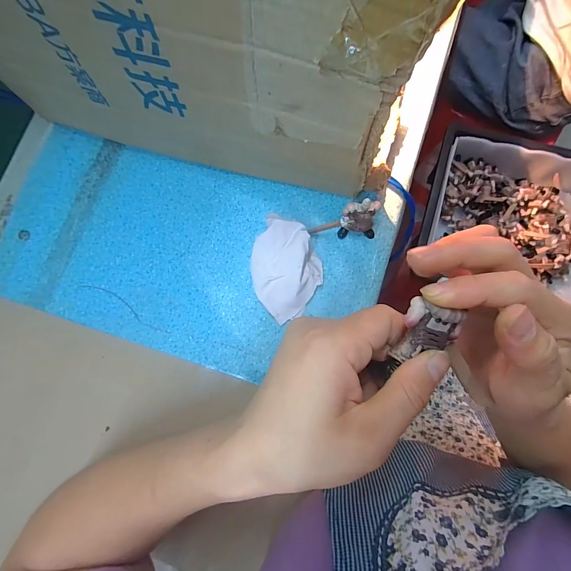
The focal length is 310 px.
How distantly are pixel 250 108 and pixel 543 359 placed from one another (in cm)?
25.4

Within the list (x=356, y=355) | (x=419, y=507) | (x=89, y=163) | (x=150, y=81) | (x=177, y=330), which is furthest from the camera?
(x=89, y=163)

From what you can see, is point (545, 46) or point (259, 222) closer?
point (259, 222)

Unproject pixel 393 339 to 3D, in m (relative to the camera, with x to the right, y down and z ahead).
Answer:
(0.058, 0.029, 0.166)

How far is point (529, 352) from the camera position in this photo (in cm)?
13.6

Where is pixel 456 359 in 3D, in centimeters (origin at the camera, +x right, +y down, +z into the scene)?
(9.7, 4.2, 17.3)

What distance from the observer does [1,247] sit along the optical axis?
0.363 meters

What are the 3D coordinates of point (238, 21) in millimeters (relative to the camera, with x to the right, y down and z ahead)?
(-28, -159, 194)

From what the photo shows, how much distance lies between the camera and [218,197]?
0.355 metres

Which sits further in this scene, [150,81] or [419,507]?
[150,81]

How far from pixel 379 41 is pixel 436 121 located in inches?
31.58

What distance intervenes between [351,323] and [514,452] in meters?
0.227

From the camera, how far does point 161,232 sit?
353mm

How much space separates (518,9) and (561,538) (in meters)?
0.859

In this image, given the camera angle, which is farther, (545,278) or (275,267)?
(545,278)

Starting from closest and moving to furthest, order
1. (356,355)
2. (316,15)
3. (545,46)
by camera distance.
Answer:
(356,355) < (316,15) < (545,46)

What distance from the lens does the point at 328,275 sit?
0.333m

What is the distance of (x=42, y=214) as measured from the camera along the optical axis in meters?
0.366

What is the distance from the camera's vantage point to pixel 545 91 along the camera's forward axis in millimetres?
578

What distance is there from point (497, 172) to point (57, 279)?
30.21 inches

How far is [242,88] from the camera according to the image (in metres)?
0.238

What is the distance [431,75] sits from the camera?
1.205 feet

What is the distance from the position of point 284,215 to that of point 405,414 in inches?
9.98
